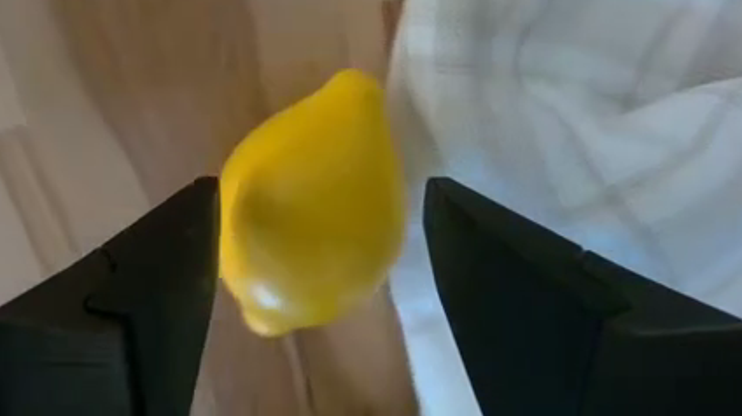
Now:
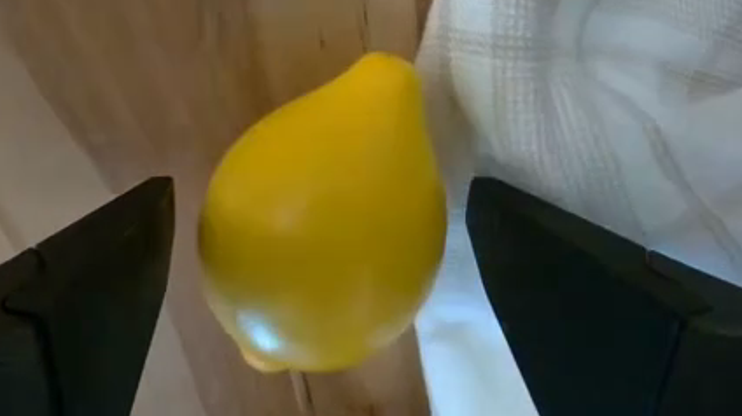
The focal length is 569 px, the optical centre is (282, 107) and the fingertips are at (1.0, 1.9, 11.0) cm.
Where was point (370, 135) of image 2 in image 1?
[340, 131]
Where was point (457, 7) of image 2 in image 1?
[412, 37]
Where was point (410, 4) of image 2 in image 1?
[379, 38]
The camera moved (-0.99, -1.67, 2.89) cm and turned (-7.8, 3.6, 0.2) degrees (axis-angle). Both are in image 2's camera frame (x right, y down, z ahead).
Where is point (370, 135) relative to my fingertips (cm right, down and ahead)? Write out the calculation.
Same point in image 1: (340, 131)
Lens distortion: small
Corrected for the turn = (340, 131) rotated by (7.8, -3.6, -0.2) degrees = (304, 53)
Disparity in y = 53 - 135 = -82 px
Pixels from centre = 53 - 107 = -54 px
Depth = (focal length * move down - pixels from centre * move ahead) / disparity = (569 * (-1.67) - (-54) * 2.89) / (-82) = (-950.23 - (-156.06)) / (-82) = -794.17 / (-82) = 9.7 cm
Right of the camera = (x - centre x) * depth / focal length = (370 - 282) * 9.7 / 569 = 1.5 cm
Down from the camera = (y - centre y) * depth / focal length = (135 - 107) * 9.7 / 569 = 0.5 cm
From the fingertips = (right, down, depth) - fingertips = (1.5, 0.5, 9.7) - (1.0, 1.9, 11.0) = (0.5, -1.4, -1.3) cm
Between the fingers? maybe
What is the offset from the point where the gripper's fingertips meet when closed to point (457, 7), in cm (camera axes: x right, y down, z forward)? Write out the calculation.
Same point in image 1: (412, 37)
Lens distortion: small
Corrected for the turn = (412, 37) rotated by (7.8, -3.6, -0.2) degrees = (377, -43)
Disparity in x = 377 - 457 = -80 px
Pixels from centre = 377 - 282 = 95 px
Depth = (focal length * move right - pixels from centre * move ahead) / disparity = (569 * (-0.99) - 95 * 2.89) / (-80) = (-563.31 - 274.55) / (-80) = -837.86 / (-80) = 10.5 cm
Right of the camera = (x - centre x) * depth / focal length = (457 - 282) * 10.5 / 569 = 3.2 cm
Down from the camera = (y - centre y) * depth / focal length = (7 - 107) * 10.5 / 569 = -1.8 cm
From the fingertips = (right, down, depth) - fingertips = (3.2, -1.8, 10.5) - (1.0, 1.9, 11.0) = (2.2, -3.7, -0.5) cm
Between the fingers? no
